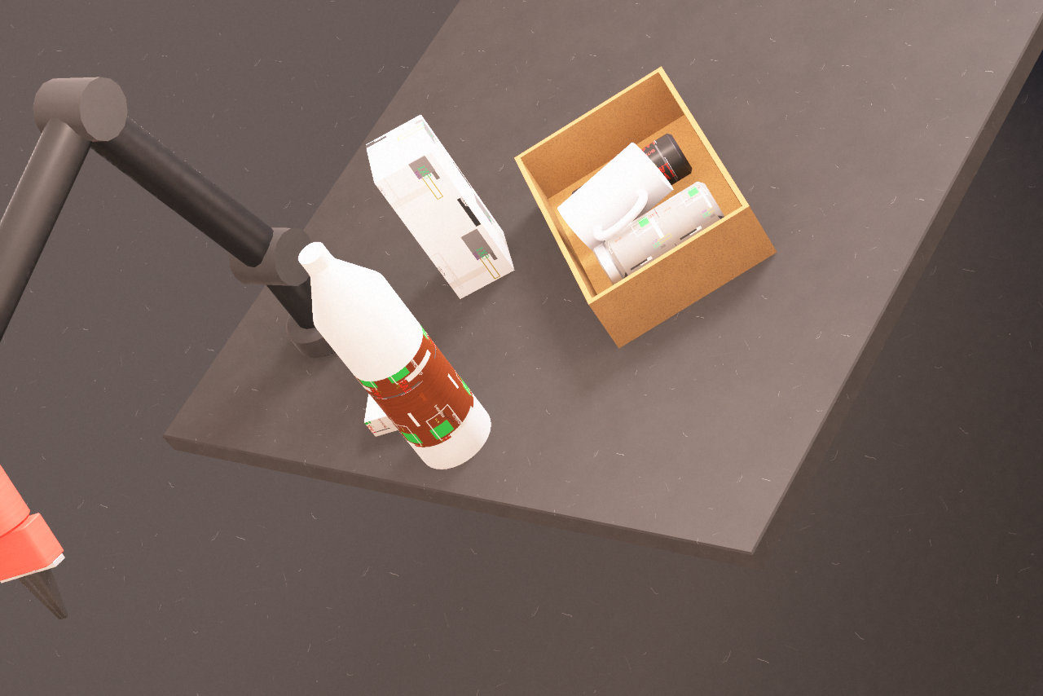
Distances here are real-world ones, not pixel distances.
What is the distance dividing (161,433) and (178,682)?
1.919ft

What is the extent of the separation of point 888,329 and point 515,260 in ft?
1.674

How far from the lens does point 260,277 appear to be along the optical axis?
2.828 m

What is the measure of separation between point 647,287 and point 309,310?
0.454 m

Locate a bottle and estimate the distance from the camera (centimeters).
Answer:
(394,359), 256.4 centimeters

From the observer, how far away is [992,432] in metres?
3.410

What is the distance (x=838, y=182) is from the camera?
2.678 meters

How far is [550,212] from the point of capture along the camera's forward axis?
2.801m

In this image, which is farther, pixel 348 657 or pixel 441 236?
pixel 348 657

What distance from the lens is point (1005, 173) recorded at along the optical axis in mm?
3730

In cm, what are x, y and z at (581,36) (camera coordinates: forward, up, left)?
(308.3, 39.1, -7.5)

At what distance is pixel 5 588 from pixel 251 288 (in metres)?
0.694

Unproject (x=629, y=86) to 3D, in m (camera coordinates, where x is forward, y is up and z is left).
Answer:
(2.840, 0.301, -0.125)

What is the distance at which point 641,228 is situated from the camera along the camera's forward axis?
266.6 centimetres

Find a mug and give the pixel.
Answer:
(615, 197)

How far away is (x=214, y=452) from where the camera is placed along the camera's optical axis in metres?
2.914

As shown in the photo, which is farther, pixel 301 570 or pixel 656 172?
pixel 301 570

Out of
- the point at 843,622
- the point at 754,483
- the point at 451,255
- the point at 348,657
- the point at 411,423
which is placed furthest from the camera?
the point at 348,657

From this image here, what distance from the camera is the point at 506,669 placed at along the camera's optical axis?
3.553 m
